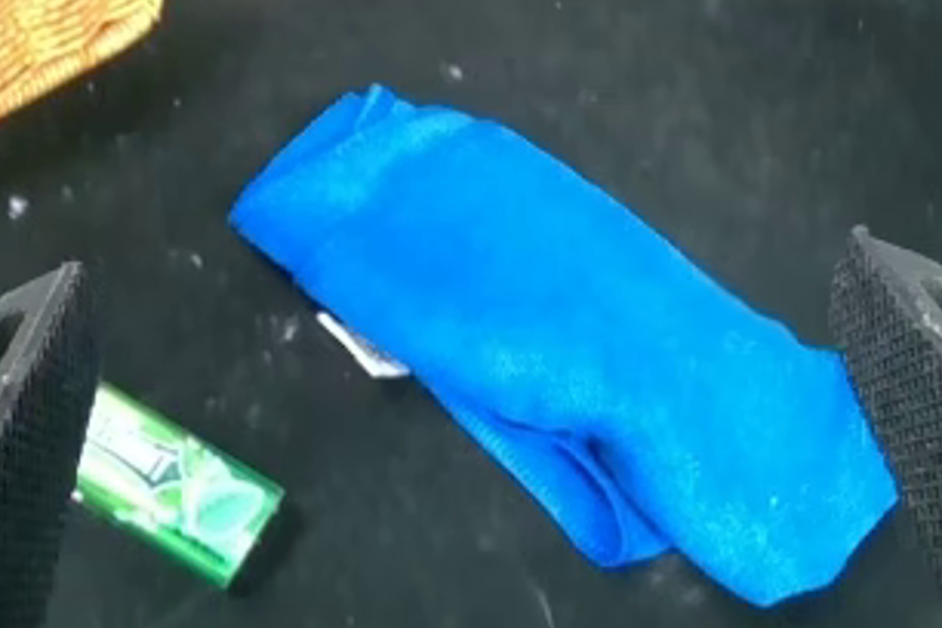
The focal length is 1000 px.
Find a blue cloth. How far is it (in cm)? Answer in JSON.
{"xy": [644, 398], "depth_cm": 26.6}
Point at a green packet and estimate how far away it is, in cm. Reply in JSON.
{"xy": [161, 478], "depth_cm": 26.6}
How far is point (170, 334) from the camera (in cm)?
30.2
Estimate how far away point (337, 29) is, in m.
0.360
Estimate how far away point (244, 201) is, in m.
0.302
